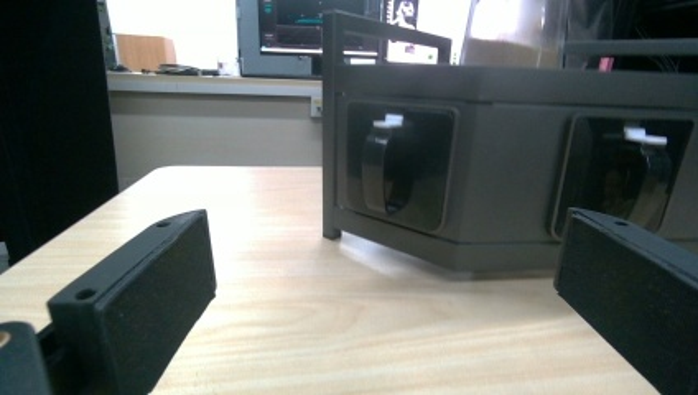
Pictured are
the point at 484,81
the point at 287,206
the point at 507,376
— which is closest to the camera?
the point at 507,376

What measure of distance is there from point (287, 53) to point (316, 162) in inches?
24.56

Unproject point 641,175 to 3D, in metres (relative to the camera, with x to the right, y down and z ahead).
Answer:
(0.199, -0.016, 0.242)

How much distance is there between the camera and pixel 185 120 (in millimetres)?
1494

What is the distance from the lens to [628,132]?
0.842 ft

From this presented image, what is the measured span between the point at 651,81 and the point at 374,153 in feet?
0.661

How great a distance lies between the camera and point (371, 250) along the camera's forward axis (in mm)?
356

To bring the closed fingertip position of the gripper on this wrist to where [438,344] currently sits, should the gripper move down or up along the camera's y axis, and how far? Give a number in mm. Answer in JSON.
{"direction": "down", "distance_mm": 83}

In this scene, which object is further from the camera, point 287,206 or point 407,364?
point 287,206

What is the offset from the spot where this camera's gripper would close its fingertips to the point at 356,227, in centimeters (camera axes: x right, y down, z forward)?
(-0.2, 2.1, 23.2)

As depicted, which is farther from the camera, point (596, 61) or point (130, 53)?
point (130, 53)

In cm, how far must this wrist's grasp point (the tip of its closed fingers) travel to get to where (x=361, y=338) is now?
13.6

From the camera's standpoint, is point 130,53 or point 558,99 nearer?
point 558,99

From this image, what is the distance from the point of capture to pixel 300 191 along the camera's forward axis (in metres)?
0.540

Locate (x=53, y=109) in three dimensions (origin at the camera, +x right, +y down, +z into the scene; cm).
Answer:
(-95.6, -28.8, 115.0)

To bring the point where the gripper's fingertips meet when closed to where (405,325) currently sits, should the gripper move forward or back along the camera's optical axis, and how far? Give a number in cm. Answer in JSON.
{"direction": "forward", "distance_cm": 12.5}

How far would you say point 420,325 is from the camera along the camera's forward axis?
240 mm

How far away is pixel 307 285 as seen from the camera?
28.4 cm

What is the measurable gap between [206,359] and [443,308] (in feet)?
0.531

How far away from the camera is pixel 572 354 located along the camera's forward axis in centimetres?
21.5

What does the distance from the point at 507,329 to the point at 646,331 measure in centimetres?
18.2

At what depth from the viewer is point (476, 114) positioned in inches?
9.88

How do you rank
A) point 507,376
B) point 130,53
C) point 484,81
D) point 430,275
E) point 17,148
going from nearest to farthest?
point 507,376
point 484,81
point 430,275
point 17,148
point 130,53

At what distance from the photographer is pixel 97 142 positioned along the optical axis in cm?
122.3

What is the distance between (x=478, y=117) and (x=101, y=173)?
138.8 centimetres

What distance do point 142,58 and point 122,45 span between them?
192 millimetres

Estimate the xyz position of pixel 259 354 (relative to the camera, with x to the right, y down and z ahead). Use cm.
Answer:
(-5.1, 8.9, 20.4)
